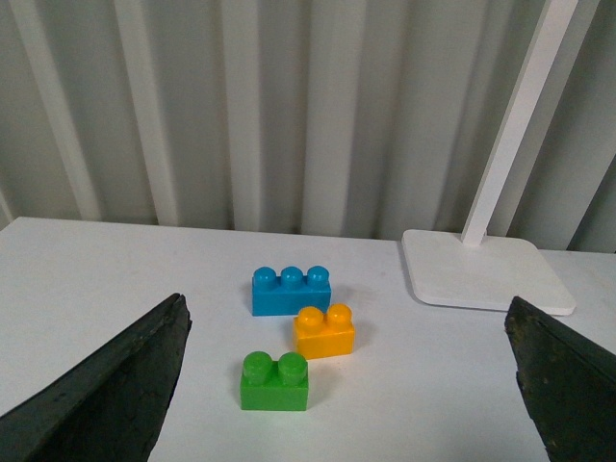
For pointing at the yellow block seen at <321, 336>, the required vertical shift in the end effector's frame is down.
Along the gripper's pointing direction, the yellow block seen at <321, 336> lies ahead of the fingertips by 22.6 centimetres.
